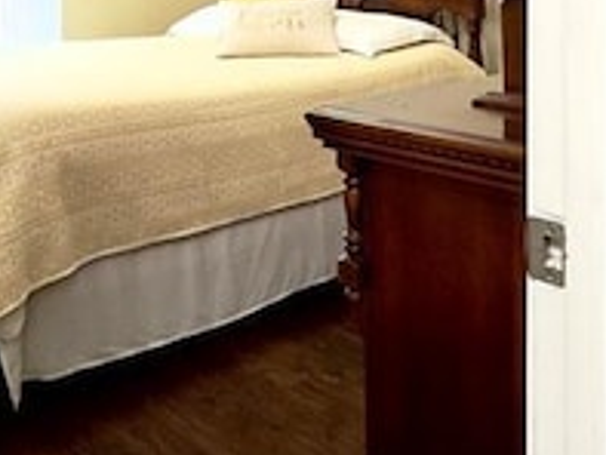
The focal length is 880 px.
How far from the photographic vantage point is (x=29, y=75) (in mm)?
2962

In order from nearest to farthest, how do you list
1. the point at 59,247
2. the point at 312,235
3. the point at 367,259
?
the point at 367,259 < the point at 59,247 < the point at 312,235

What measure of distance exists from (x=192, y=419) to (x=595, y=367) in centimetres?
177

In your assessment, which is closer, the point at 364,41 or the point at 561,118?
the point at 561,118

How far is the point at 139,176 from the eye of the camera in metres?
2.58

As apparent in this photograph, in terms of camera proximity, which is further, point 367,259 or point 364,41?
point 364,41

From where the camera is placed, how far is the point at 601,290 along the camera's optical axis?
807mm

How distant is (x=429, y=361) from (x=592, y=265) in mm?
521

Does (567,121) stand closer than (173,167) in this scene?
Yes

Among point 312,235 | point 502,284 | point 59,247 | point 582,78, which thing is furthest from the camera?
point 312,235

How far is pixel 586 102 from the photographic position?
0.78 meters

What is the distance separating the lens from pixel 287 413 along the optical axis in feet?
8.18

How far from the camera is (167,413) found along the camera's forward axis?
8.22 ft

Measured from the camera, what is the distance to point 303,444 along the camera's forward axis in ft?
7.69

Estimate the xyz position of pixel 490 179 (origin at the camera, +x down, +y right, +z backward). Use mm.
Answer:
(-63, 238, -1103)

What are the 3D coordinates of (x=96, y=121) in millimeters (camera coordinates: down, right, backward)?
(-305, -573, -2478)

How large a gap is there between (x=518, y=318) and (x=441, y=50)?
2.75 meters

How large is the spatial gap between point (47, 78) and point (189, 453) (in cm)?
132

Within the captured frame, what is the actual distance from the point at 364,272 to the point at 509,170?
0.38 m

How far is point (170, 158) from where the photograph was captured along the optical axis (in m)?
2.64

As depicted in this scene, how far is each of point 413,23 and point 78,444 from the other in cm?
230

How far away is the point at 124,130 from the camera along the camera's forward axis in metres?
2.54

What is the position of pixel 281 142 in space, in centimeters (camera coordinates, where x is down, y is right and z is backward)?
(-29, -7, -292)
